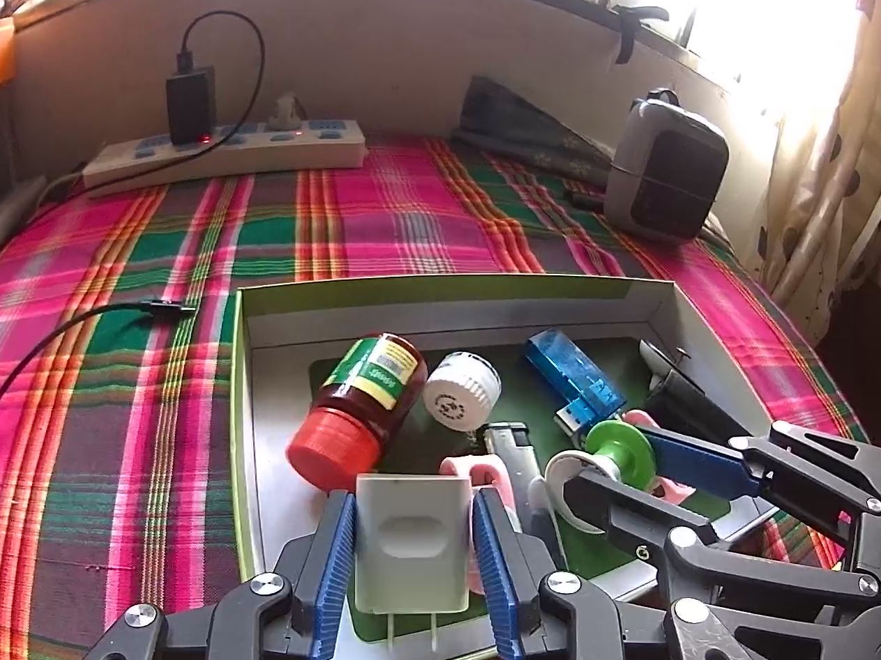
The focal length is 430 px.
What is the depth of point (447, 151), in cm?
39.7
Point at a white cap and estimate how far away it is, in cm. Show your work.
Pixel: (460, 392)
Edges: (444, 426), (479, 356)
Span in pixels = √((479 - 444)² + (426 - 356)²) = 78 px
Actual span ≈ 3.0 cm
Depth = focal length × actual span / span in pixels = 430 × 3.0 / 78 = 16.5 cm
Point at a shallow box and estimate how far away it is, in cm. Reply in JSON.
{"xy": [448, 290], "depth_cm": 18.8}
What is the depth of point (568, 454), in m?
0.145
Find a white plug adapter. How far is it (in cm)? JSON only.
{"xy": [413, 548], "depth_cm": 10.9}
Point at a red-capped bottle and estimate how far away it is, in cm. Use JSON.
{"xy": [360, 408], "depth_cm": 13.7}
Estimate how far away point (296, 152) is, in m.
0.307
